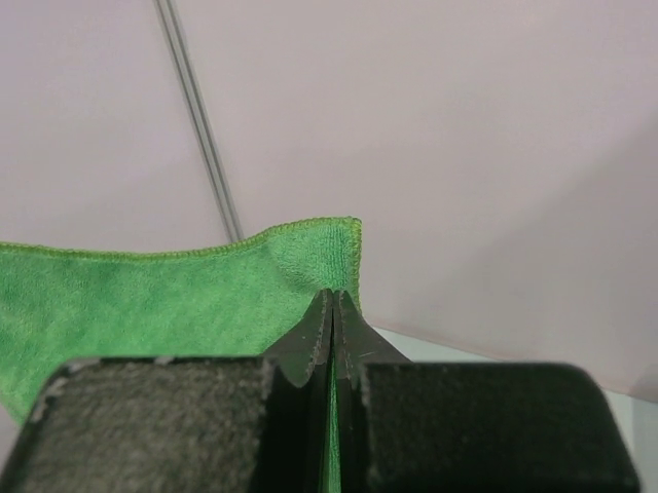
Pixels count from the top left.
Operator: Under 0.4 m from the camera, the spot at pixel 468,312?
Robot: no
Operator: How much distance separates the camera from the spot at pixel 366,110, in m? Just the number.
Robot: 0.739
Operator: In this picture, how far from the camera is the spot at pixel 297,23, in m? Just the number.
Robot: 0.724
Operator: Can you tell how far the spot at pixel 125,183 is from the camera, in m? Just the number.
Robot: 0.840
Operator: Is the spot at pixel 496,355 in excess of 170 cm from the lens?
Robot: no
